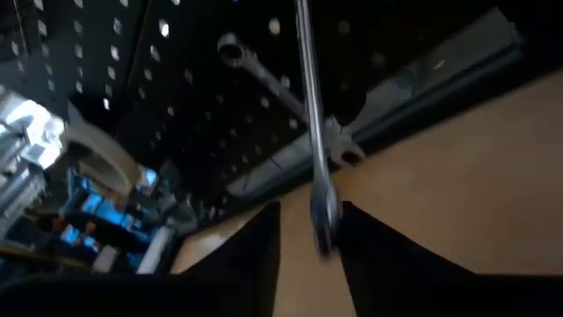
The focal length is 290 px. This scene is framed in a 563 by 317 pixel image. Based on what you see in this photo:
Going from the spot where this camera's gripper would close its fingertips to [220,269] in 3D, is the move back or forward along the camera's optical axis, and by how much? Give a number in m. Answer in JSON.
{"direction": "back", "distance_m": 0.051}

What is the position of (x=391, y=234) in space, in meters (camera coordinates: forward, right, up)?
(0.075, 0.028, -0.020)

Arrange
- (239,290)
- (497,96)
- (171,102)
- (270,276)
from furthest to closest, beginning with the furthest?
(171,102)
(497,96)
(270,276)
(239,290)

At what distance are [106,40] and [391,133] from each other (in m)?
0.250

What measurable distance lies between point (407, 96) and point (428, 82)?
0.016 metres

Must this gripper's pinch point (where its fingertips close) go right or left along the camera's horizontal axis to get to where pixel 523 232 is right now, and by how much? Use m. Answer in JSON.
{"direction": "right", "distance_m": 0.091}

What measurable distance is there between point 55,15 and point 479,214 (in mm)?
340

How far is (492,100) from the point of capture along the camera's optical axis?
6.46 inches

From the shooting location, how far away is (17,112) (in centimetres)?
347.5

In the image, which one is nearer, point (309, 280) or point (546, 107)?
point (546, 107)

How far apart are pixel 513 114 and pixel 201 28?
203 mm

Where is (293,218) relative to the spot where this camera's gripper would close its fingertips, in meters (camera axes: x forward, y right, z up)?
(0.180, 0.000, -0.041)

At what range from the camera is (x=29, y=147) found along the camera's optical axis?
12.749 ft

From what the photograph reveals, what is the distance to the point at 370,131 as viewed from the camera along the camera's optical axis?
0.710ft

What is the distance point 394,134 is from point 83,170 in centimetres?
38.2

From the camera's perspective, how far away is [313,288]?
211mm

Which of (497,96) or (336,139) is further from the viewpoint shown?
(336,139)

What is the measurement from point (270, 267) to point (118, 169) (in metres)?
0.314

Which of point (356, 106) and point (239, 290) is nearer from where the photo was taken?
point (239, 290)

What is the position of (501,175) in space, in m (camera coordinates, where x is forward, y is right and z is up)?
(0.140, 0.108, -0.008)

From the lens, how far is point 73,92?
1.073ft

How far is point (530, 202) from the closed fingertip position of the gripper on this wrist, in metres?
0.098

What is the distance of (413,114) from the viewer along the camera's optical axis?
192 millimetres

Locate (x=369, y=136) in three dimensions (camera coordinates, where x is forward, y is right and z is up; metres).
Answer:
(0.218, 0.065, 0.017)

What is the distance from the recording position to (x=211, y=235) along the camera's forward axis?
486 millimetres

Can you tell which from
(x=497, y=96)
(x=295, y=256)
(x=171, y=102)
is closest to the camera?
(x=497, y=96)

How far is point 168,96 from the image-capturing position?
0.281 metres
